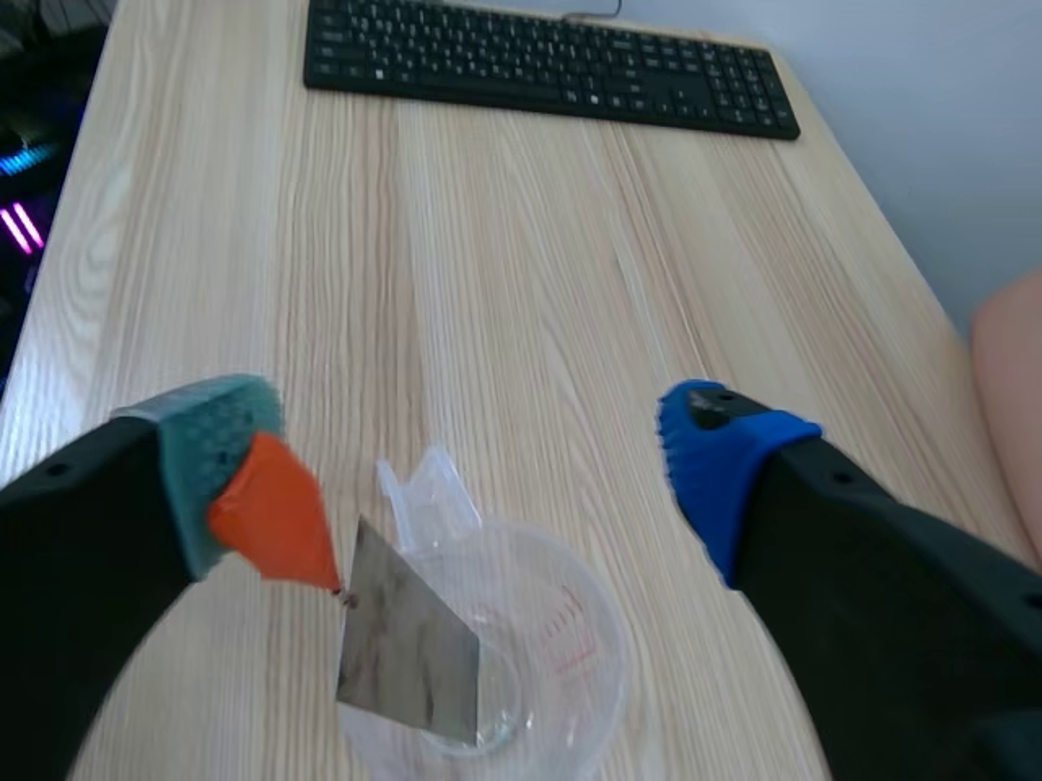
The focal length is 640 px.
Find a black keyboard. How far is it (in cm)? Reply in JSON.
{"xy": [544, 65], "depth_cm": 52.0}
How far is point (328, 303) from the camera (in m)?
0.368
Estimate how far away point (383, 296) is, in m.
0.378
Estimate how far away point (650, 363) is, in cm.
39.1
